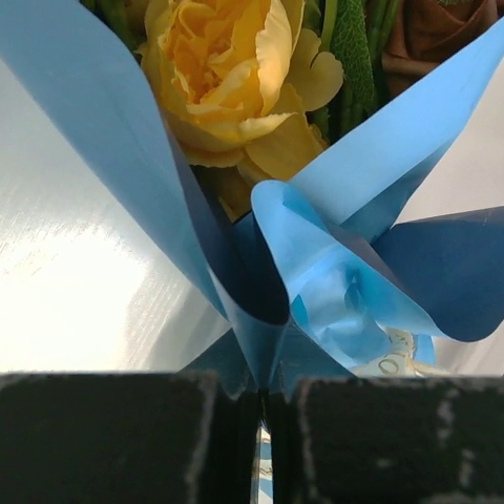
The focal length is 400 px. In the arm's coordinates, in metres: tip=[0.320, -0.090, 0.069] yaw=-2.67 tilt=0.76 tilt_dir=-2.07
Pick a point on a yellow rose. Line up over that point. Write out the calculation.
Yellow rose: pixel (240, 88)
Where the gripper would land: (199, 247)
Offset right in the picture ~ -0.017 m (measured in the arm's xy plane; from this camera angle, the point appears right of the landing spot)
Offset up in the picture ~ 0.075 m
Picture right, in the arm's axes = (cos(yaw), sin(yaw)) = (cos(-2.67), sin(-2.67)) = (-0.891, -0.454)
Picture up, in the arm's axes = (-sin(yaw), cos(yaw)) = (0.454, -0.891)
Move = offset right * picture right + offset up * picture up = -0.017 * (-0.891, -0.454) + 0.075 * (0.454, -0.891) = (0.049, -0.059) m
New position = tip + move = (0.320, -0.090) + (0.049, -0.059) = (0.369, -0.149) m
Distance to move = sqrt(0.049**2 + (-0.059)**2) = 0.077 m
Lined up before the move (within 0.02 m)? 0.077 >= 0.02, so no
